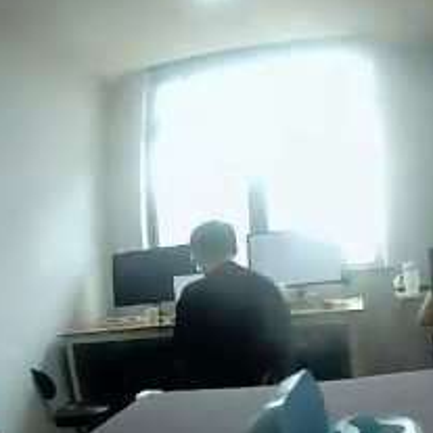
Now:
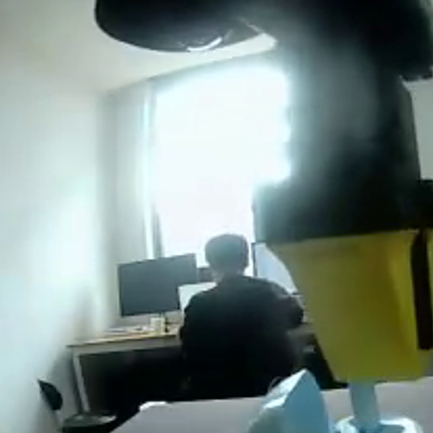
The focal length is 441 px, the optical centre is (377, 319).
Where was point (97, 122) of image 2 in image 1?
[95, 111]
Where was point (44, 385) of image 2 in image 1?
[38, 374]
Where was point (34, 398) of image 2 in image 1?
[27, 387]
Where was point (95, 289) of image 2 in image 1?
[89, 278]
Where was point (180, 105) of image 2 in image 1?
[179, 96]
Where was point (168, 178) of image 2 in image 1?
[164, 169]
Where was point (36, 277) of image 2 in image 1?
[31, 265]
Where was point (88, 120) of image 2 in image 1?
[86, 109]
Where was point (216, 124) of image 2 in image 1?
[214, 115]
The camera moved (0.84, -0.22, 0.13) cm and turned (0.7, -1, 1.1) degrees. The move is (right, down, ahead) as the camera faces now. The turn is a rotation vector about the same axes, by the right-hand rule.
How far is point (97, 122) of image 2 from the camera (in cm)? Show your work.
In image 1: (95, 111)
Lens distortion: too large to triangulate
Depth ≈ 228.7 cm
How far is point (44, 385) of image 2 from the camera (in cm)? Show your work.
In image 1: (38, 374)
Lens distortion: too large to triangulate
Depth ≈ 143.6 cm
